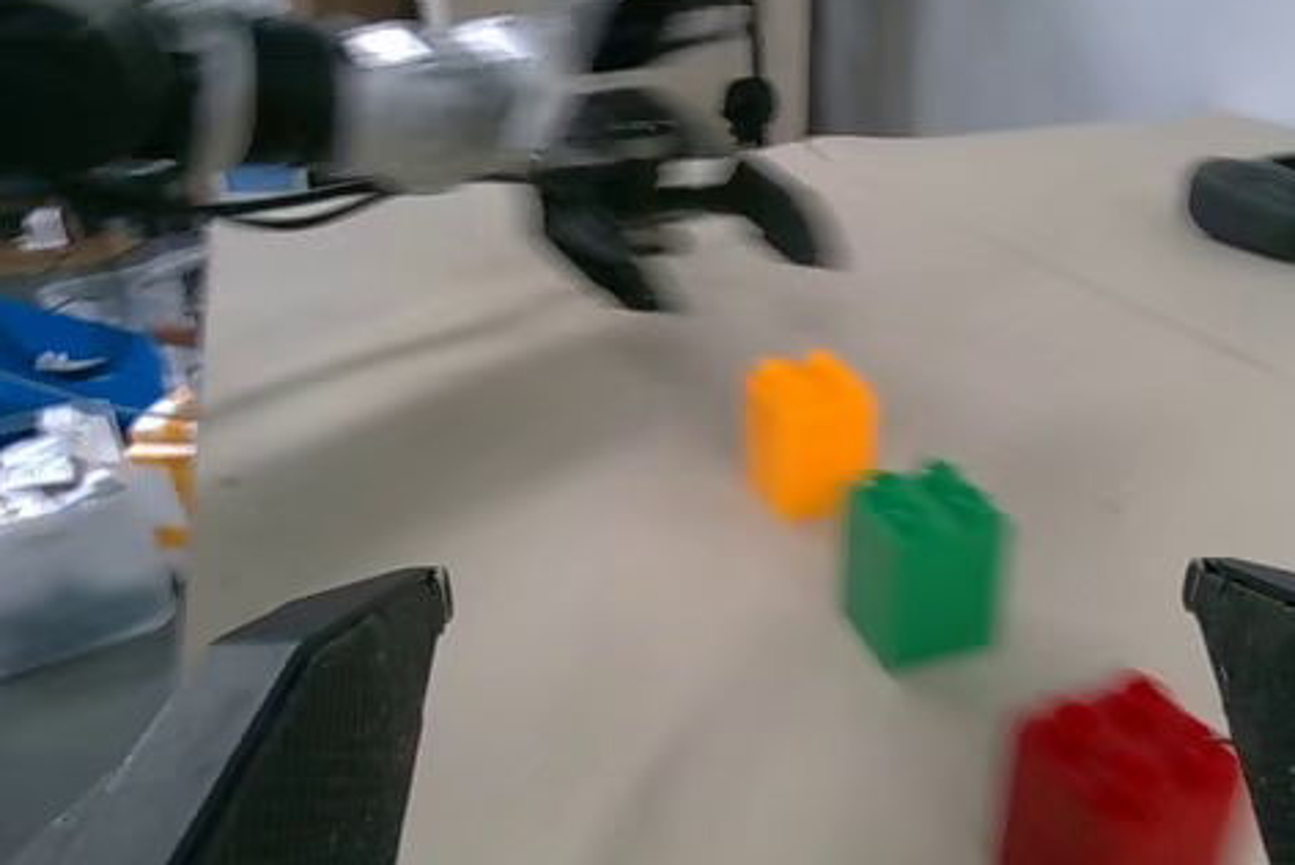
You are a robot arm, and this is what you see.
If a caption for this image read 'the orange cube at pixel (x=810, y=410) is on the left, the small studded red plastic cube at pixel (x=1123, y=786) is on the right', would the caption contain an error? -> no
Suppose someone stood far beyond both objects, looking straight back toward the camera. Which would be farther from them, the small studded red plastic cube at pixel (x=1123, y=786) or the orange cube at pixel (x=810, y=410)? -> the small studded red plastic cube
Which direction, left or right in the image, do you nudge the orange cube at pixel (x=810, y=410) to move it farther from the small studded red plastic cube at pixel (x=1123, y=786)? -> left
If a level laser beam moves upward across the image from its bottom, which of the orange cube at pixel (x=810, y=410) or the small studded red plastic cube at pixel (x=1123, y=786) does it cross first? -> the small studded red plastic cube
